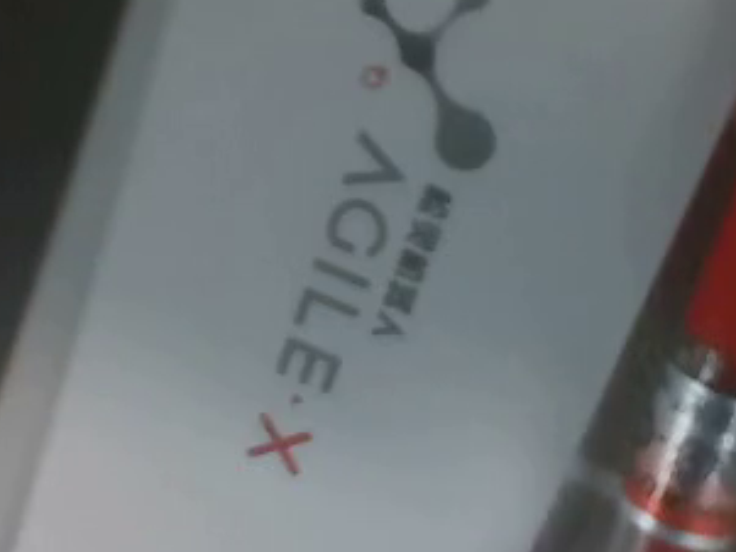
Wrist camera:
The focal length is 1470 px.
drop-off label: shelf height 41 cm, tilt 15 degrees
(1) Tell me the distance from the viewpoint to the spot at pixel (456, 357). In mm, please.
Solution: 146
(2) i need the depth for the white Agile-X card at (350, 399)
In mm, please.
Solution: 151
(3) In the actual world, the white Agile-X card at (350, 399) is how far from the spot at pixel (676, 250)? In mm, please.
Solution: 36
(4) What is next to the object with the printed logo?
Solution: A red, clear and silver pen-like object is next to it, on the right side of the photo.
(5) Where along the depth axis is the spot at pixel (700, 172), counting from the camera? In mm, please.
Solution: 136
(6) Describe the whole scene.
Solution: A blurry close-up shows a pale, whitish surface printed with a grey logo, the tilted lettering AGILE·X and some smaller Chinese characters. Along the right edge is a red, transparent and silver pen-like object, and the upper left corner is dark.
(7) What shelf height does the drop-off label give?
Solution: 41 cm
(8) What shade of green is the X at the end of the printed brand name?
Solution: The X is not green; it is red.
